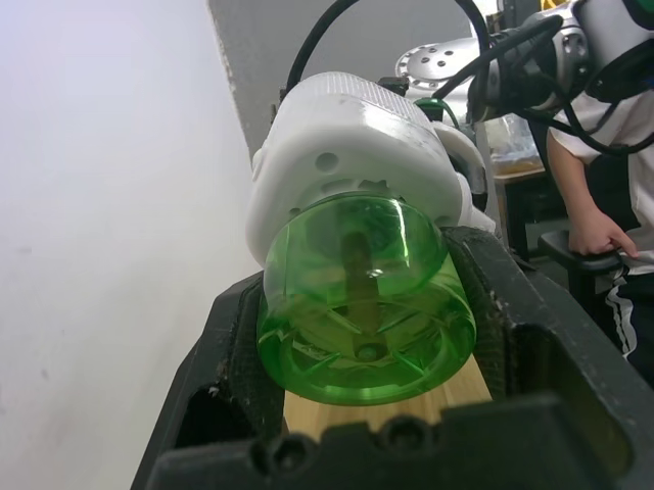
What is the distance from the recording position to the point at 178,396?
0.209ft

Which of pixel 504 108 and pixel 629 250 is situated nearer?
pixel 504 108

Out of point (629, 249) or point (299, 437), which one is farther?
point (629, 249)

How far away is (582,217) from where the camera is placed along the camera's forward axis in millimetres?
985

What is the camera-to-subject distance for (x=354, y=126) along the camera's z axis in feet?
0.298

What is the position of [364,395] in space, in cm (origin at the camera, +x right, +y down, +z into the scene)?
(0.8, 3.3, 8.8)

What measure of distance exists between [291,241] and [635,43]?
28.6cm

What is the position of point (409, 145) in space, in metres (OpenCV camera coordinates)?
(0.019, -0.023, 0.094)

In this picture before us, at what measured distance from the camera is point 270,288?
3.17 inches

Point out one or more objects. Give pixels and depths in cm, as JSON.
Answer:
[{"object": "person", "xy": [576, 190], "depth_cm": 98.6}, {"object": "heater", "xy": [353, 139], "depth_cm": 9.1}]

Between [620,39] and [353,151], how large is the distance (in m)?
0.265

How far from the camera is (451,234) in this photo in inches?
3.54

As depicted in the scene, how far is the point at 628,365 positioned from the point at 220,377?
6.7 cm

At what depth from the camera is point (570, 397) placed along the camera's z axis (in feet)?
0.219

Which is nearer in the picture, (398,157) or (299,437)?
(299,437)

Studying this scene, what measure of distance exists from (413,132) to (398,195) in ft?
0.052

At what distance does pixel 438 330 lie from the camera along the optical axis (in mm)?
80

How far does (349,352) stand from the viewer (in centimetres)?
8.4
